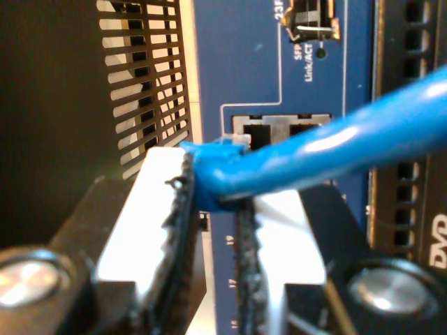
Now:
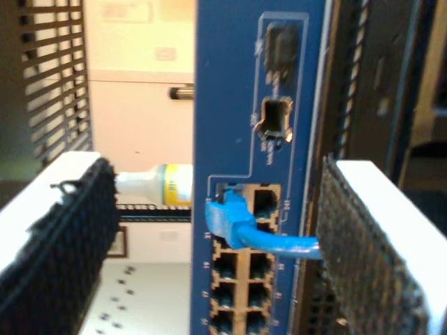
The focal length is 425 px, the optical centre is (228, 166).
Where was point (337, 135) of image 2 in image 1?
[413, 4]
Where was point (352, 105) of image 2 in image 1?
out of view
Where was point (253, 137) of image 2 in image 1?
[281, 39]
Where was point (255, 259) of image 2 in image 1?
hidden
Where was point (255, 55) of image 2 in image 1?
out of view
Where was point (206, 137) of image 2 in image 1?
[211, 45]
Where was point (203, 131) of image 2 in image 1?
[207, 35]
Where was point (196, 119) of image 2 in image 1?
[195, 18]
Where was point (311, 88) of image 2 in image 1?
out of view
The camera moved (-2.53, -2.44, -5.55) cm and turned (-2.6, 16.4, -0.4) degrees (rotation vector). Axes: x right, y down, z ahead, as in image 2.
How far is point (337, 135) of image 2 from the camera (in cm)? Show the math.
In image 1: (413, 4)
Lens distortion: small
Corrected for the turn = (413, 4) rotated by (2.6, -16.4, 0.4) degrees = (284, -4)
Disparity in y = -4 - 135 = -139 px
Pixels from centre = -4 - 166 = -170 px
Depth = (focal length * move down - pixels from centre * move ahead) / disparity = (425 * (-2.44) - (-170) * (-5.55)) / (-139) = (-1037 - 943.5) / (-139) = -1980.5 / (-139) = 14.2 cm
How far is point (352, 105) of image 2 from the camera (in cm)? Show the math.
In image 1: out of view, so can't triangulate
Depth: about 14.0 cm
